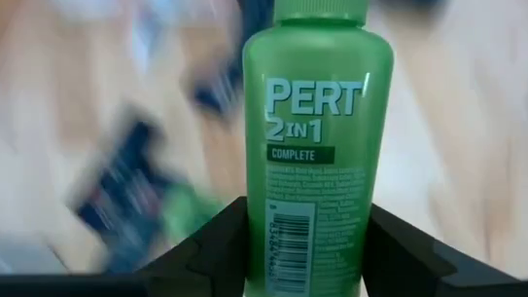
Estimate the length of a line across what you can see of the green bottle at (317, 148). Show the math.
Real size ≈ 3.4 cm
Endpoints: (247, 148), (379, 148)
Size in the image = 379 − 247 = 132 px
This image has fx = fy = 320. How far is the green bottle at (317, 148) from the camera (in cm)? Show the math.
Depth = focal length × real size / size in the image = 320 × 3.4 / 132 = 8.2 cm
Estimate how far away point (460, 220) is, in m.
0.228
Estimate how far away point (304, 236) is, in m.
0.081
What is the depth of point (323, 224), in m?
0.080
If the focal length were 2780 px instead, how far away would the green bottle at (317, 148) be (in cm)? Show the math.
Depth = focal length × real size / size in the image = 2780 × 3.4 / 132 = 71.6 cm
